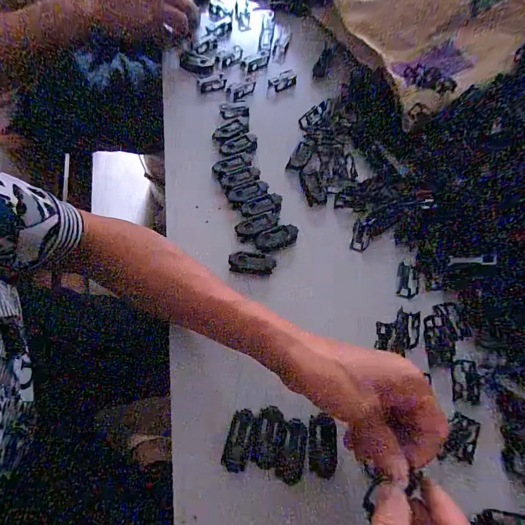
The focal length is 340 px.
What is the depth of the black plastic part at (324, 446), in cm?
29.3
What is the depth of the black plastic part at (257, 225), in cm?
38.0
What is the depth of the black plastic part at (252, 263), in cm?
36.4
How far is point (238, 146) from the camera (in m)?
0.420
